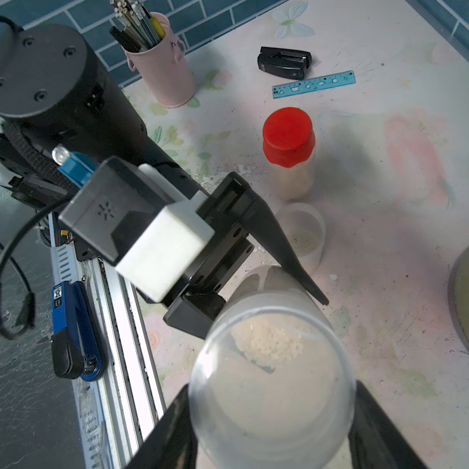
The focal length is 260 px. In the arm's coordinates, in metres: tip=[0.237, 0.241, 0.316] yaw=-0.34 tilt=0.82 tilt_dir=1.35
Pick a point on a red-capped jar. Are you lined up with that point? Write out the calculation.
Red-capped jar: pixel (289, 150)
Spot straight below the gripper: (267, 393)
Offset right in the picture ~ 0.006 m
Offset up in the picture ~ 0.233 m
Picture right, in the arm's axes = (cos(yaw), sin(yaw)) = (cos(-0.34), sin(-0.34)) = (0.943, -0.333)
Picture up, in the arm's axes = (-sin(yaw), cos(yaw)) = (0.333, 0.943)
Move = offset right * picture right + offset up * picture up = 0.006 * (0.943, -0.333) + 0.233 * (0.333, 0.943) = (0.083, 0.218) m
Goal = tip + move = (0.237, 0.241) + (0.083, 0.218) = (0.320, 0.459) m
Length of the move = sqrt(0.083**2 + 0.218**2) = 0.233 m
Lined up (within 0.02 m)? 0.233 >= 0.02, so no
